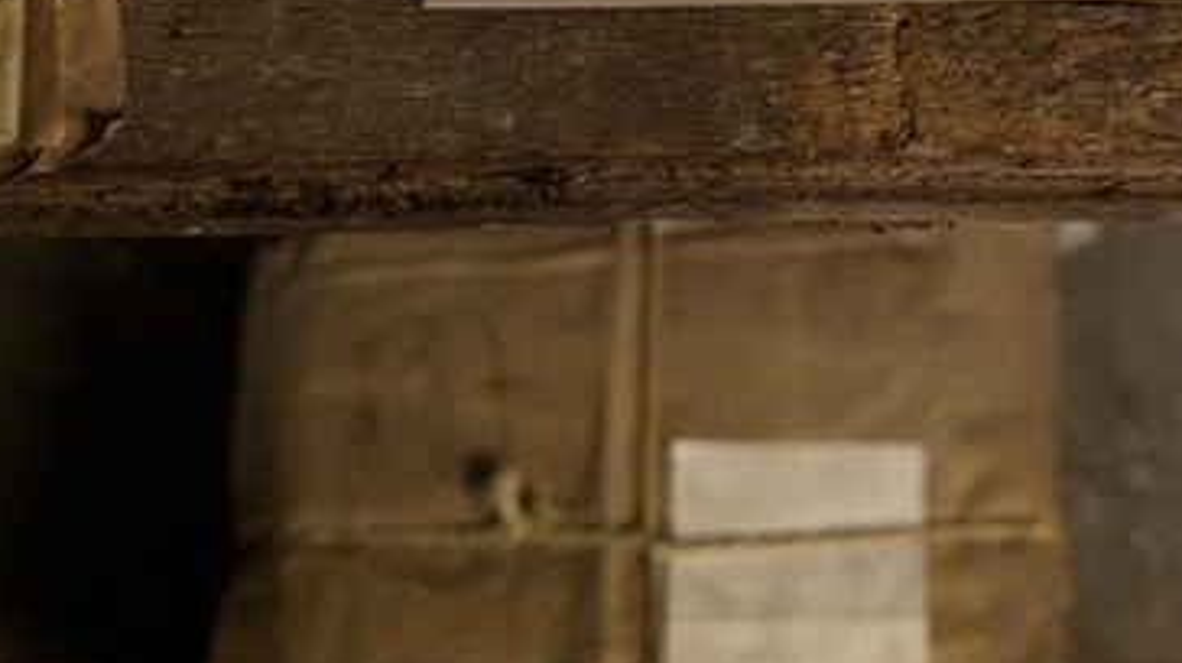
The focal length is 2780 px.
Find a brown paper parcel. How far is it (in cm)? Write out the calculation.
Location: (553, 560)
Edge pixels: (228, 593), (1066, 567)
Apparent span = sqrt((1066 - 228)^2 + (593 - 567)^2) = 838 px
Physical span ≈ 24.1 cm
Distance from the camera = focal length * physical span / apparent span = 2780 * 24.1 / 838 = 79.9 cm
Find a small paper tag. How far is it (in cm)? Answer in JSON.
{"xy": [797, 638], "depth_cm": 77.4}
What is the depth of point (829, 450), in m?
0.801
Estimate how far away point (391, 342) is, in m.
0.815
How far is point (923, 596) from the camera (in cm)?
78.8
